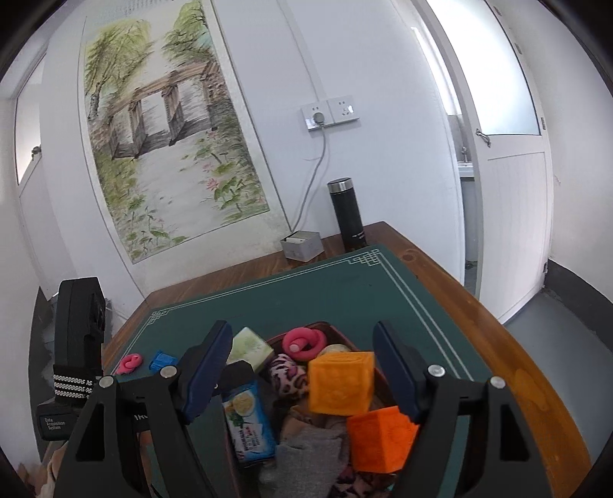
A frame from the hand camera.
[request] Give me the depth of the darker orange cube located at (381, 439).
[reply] Depth: 0.122 meters.
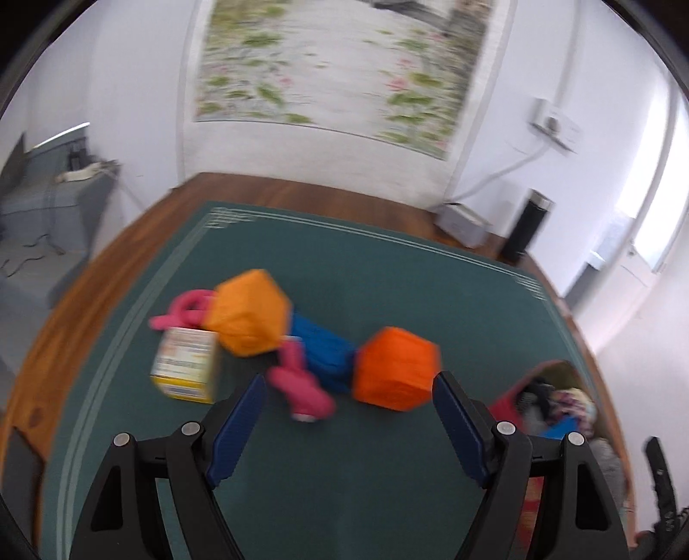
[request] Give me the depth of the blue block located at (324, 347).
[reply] Depth: 0.245 meters.
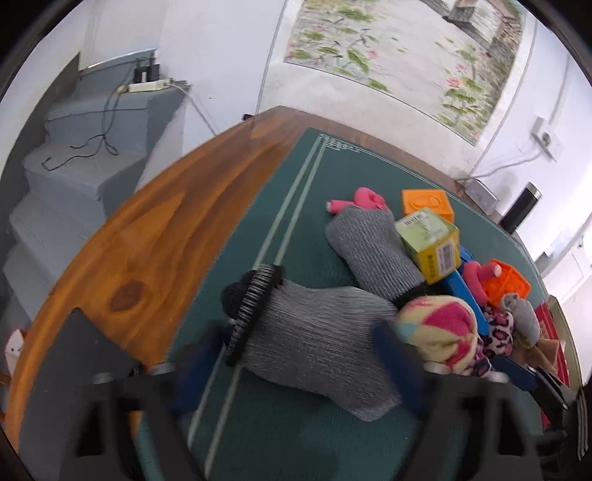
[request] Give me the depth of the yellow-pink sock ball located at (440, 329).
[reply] Depth: 0.103 meters.
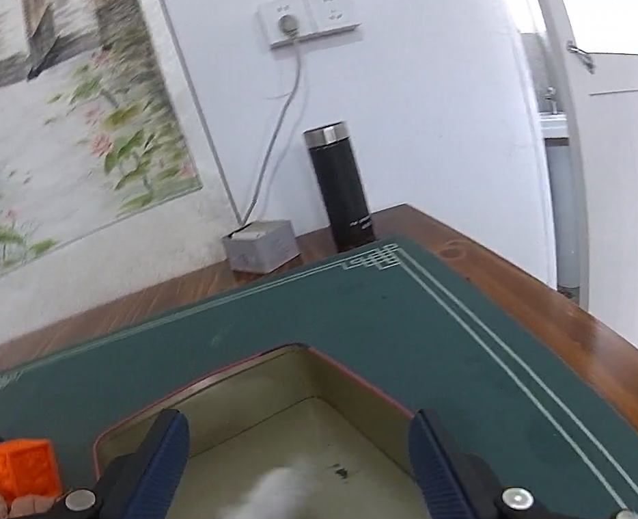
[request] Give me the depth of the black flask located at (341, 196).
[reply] Depth: 0.646 meters.
